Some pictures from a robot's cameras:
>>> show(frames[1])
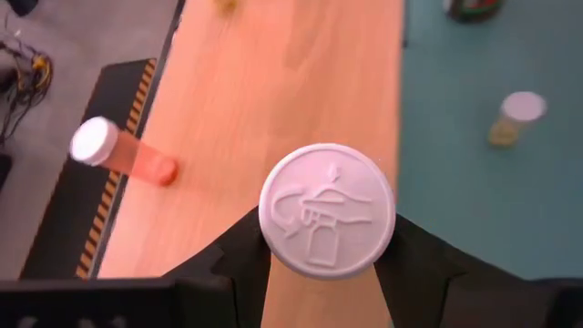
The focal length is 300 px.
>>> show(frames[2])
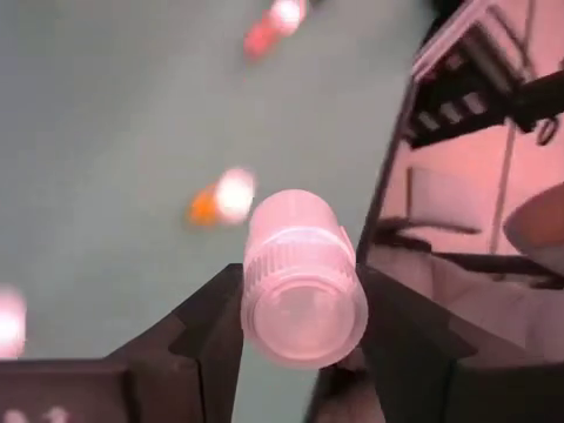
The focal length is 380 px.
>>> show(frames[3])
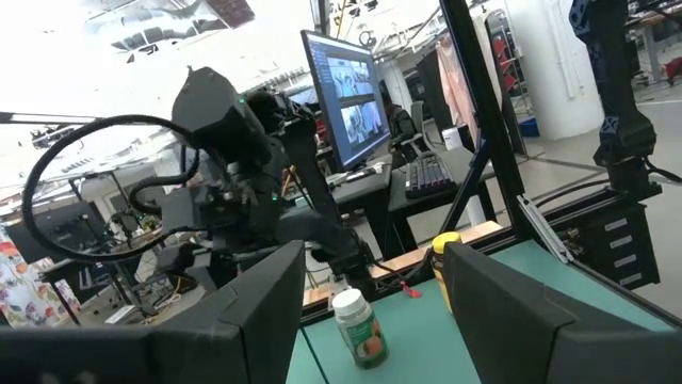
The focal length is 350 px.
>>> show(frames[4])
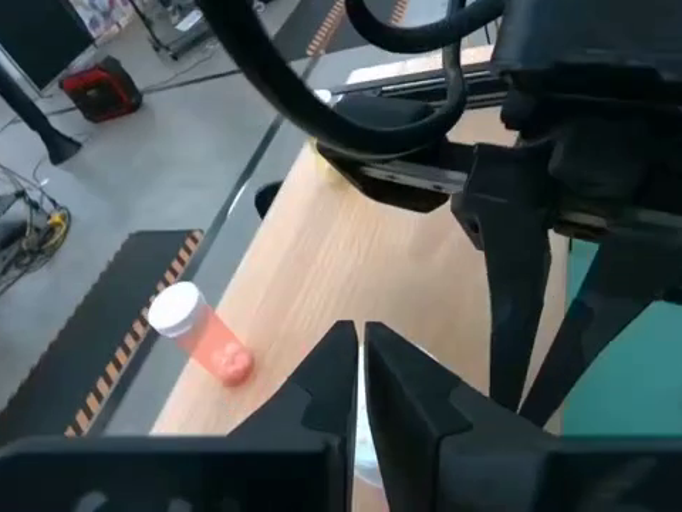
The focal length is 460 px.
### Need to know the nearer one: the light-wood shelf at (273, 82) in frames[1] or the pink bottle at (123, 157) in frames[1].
pink bottle

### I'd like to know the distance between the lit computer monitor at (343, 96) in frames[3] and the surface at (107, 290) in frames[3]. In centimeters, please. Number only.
415.5

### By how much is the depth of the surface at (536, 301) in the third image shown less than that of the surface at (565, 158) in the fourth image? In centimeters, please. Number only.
6.6

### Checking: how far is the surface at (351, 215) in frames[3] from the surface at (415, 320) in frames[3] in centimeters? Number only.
57.5

